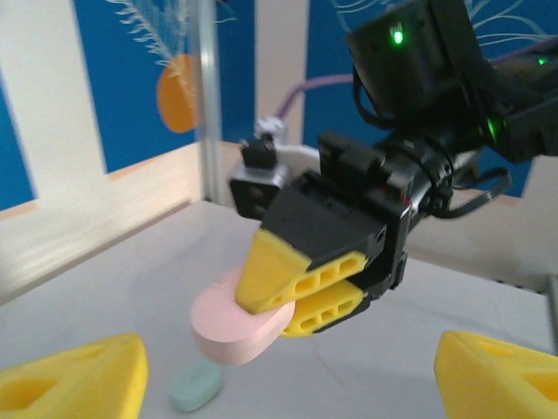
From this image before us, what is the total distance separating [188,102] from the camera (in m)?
0.822

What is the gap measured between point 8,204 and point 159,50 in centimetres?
38.4

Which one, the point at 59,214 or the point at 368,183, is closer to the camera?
the point at 368,183

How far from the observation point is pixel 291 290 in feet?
0.572

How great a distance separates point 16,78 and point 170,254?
34.7 cm

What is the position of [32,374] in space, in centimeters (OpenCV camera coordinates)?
(-4.6, 3.1, 6.9)

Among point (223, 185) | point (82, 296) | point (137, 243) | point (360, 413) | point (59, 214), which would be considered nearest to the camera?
point (360, 413)

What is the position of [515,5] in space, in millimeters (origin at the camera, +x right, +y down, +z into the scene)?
(345, -297, 533)

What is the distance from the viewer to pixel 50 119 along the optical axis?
56.7 centimetres

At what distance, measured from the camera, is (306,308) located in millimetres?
204

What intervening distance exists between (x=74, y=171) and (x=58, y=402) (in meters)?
0.643

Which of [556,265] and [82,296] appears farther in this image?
[556,265]

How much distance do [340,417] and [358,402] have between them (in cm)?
2.9

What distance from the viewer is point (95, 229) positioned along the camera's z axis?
68.0cm

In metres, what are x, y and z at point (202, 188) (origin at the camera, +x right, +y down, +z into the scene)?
(-0.190, -0.052, 0.934)

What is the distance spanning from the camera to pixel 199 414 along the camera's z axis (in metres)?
0.392

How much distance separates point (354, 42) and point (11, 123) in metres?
0.513

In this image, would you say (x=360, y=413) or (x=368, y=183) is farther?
(x=360, y=413)

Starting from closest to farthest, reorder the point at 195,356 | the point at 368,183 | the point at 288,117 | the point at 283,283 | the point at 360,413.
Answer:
1. the point at 283,283
2. the point at 368,183
3. the point at 360,413
4. the point at 195,356
5. the point at 288,117

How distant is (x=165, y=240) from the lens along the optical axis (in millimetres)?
715

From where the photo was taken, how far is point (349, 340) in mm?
490

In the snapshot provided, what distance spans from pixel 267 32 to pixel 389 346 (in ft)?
1.988

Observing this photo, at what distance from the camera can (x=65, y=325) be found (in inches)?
19.99
